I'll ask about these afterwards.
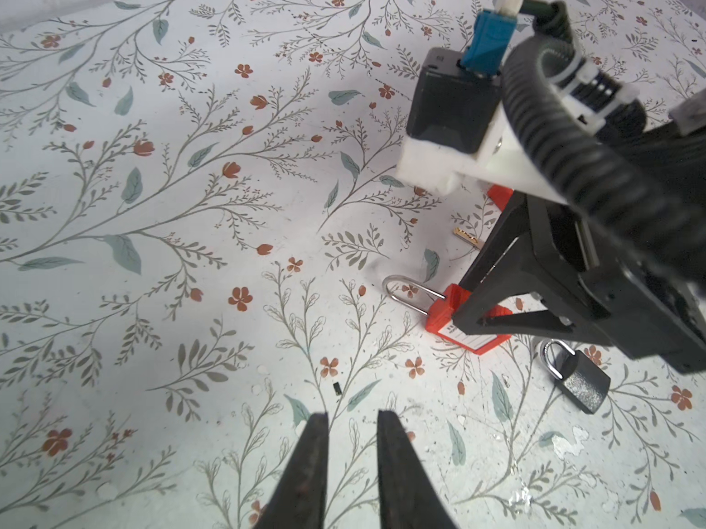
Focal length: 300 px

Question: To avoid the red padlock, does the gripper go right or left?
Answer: left

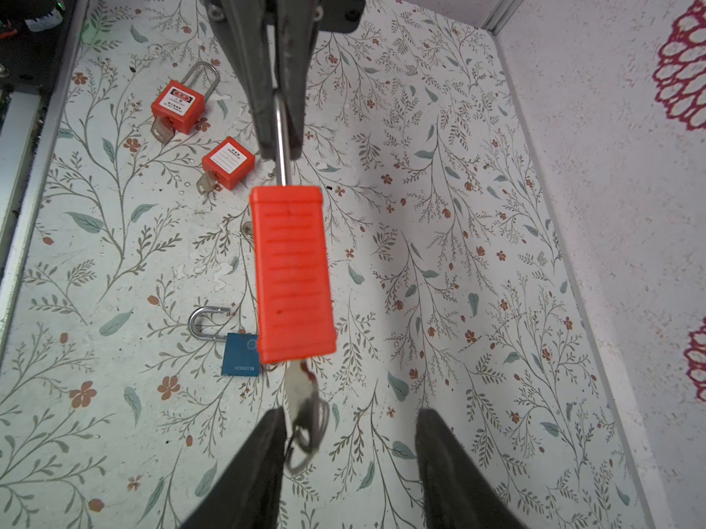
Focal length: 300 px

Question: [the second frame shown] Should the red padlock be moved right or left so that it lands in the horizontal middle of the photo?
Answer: right

